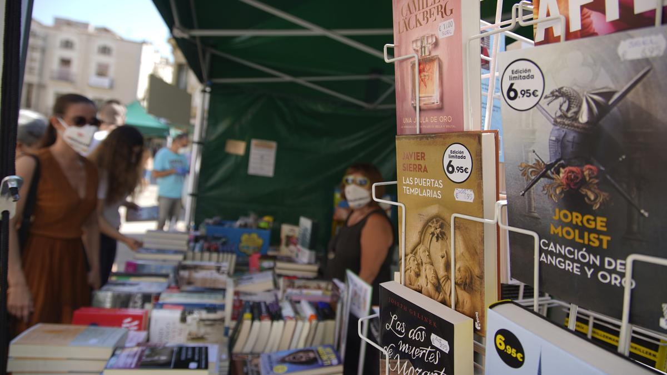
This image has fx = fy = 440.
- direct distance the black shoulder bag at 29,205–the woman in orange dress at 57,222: 0.14 m.
